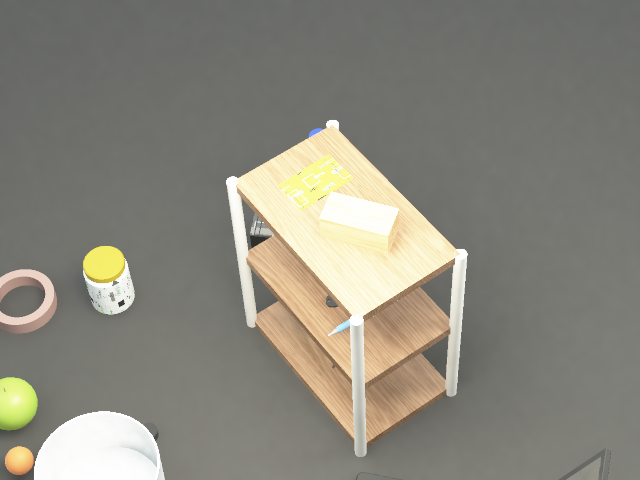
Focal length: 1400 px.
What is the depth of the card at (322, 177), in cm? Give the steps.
Real size ~ 8.2 cm
Edges: (290, 197), (340, 166)
Apparent size = sqrt((340 - 290)**2 + (197 - 166)**2) = 59 px
Distance = focal length * real size / apparent size = 1400 * 8.2 / 59 = 194.6 cm
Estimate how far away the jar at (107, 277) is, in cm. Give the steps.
Real size ~ 10.7 cm
Edges: (98, 247), (118, 312)
Apparent size = sqrt((118 - 98)**2 + (312 - 247)**2) = 68 px
Distance = focal length * real size / apparent size = 1400 * 10.7 / 68 = 220.3 cm
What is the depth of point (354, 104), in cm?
238.5
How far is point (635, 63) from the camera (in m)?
2.417
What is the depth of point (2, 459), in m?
2.004
